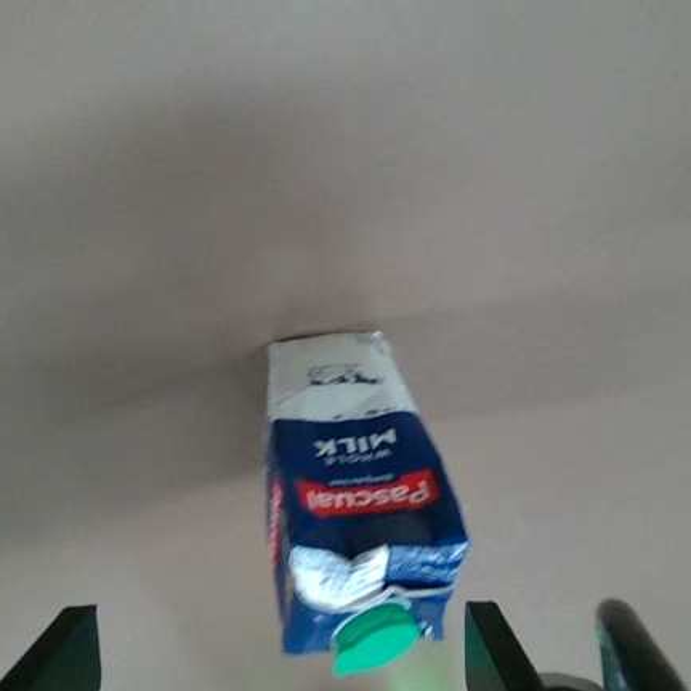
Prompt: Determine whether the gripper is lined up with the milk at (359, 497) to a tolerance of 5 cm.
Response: Yep.

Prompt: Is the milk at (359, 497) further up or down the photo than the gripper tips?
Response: Up.

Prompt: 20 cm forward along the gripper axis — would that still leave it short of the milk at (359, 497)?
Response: Nope.

